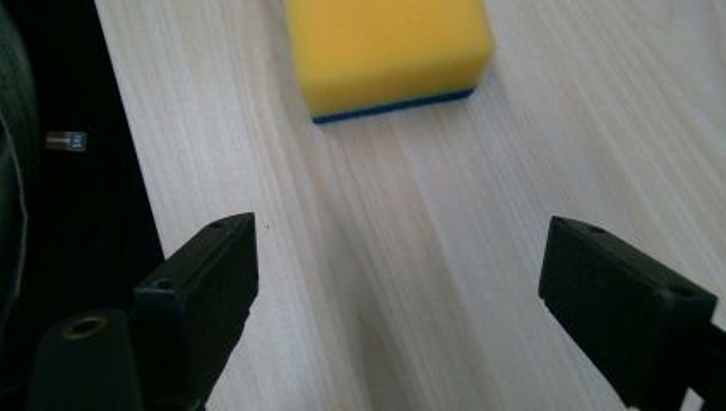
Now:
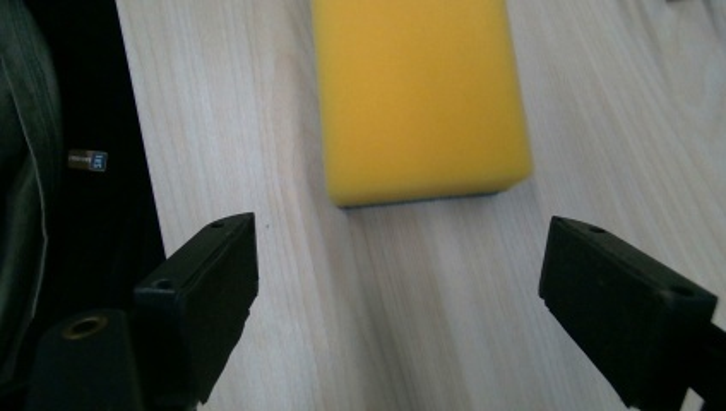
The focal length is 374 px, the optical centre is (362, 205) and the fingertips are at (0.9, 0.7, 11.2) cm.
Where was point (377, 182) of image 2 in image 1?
[346, 68]
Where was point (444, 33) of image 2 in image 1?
out of view
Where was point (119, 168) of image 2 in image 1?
[99, 145]
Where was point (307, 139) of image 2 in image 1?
[279, 66]
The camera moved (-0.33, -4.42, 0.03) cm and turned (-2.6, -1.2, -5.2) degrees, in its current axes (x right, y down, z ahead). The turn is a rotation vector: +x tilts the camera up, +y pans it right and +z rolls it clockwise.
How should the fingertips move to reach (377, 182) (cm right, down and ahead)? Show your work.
Same point in image 1: (346, 68)
Lens distortion: small
Without the rotation = (346, 68) rotated by (2.6, 1.2, 5.2) degrees = (367, 48)
Parallax in y = 48 - 182 = -134 px
Pixels from centre = 48 - 205 = -157 px
Depth = (focal length · move down - pixels from centre · move ahead) / parallax = (374 · (-4.42) - (-157) · 0.03) / (-134) = (-1653.08 - (-4.71)) / (-134) = -1648.37 / (-134) = 12.3 cm
Right of the camera = (x - centre x) · depth / focal length = (377 - 362) · 12.3 / 374 = 0.5 cm
Down from the camera = (y - centre y) · depth / focal length = (182 - 205) · 12.3 / 374 = -0.8 cm
From the fingertips = (right, down, depth) - fingertips = (0.5, -0.8, 12.3) - (0.9, 0.7, 11.2) = (-0.4, -1.5, 1.1) cm
Between the fingers? maybe
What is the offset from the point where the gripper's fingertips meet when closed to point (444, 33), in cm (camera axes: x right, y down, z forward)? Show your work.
Same point in image 1: out of view, so can't triangulate
Depth by eye ≈ 12.8 cm
Right of the camera = (x - centre x) · depth / focal length = (444 - 362) · 12.8 / 374 = 2.8 cm
Down from the camera = (y - centre y) · depth / focal length = (33 - 205) · 12.8 / 374 = -5.9 cm
From the fingertips = (right, down, depth) - fingertips = (2.8, -5.9, 12.8) - (0.9, 0.7, 11.2) = (1.9, -6.6, 1.6) cm
Between the fingers? no
